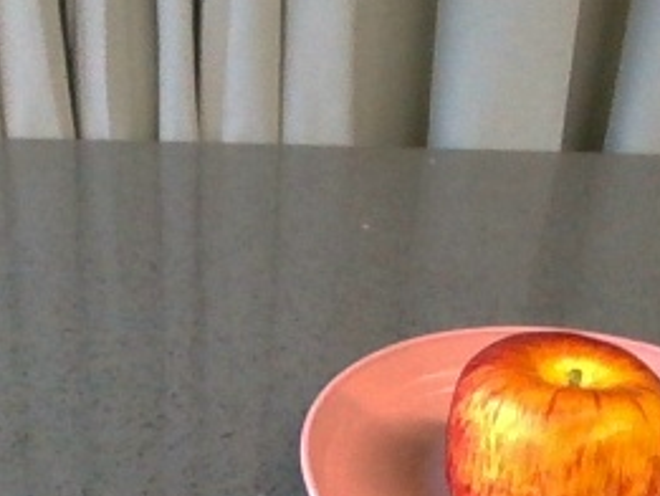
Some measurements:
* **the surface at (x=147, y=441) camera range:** 39.0 centimeters
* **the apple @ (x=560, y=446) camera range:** 29.3 centimeters
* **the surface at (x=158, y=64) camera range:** 73.8 centimeters
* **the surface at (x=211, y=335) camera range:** 47.6 centimeters
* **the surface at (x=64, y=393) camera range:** 41.9 centimeters
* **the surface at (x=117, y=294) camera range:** 51.3 centimeters
